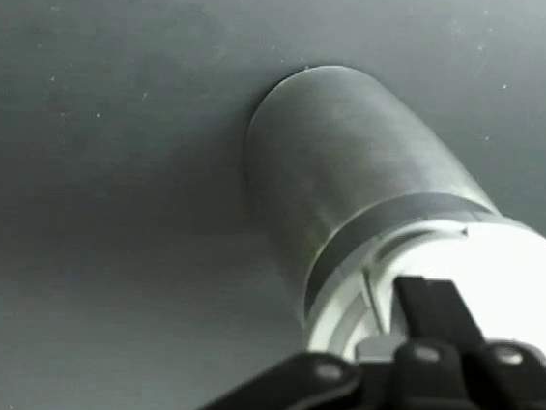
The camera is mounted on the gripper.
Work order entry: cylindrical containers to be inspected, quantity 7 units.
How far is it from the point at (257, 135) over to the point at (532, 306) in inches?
8.5in
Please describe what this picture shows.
A metallic cylindrical object with a pale, bright end stands against a plain grey surface, with the black parts of a gripper visible at the lower edge.
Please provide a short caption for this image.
Gripper beside a cylindrical object
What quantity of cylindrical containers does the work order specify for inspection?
7 units
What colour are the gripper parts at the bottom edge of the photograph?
Black
